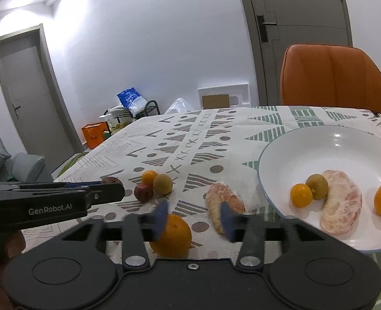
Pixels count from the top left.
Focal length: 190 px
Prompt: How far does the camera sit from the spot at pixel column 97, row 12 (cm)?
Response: 152.9 centimeters

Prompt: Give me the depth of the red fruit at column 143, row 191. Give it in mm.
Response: 243 millimeters

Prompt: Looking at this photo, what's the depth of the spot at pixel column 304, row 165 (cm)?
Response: 22.0 centimeters

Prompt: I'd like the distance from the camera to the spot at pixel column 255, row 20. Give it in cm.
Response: 119.6 centimeters

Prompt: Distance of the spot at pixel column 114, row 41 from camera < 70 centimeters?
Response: nope

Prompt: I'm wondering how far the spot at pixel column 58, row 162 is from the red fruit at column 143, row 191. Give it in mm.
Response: 2676 millimeters

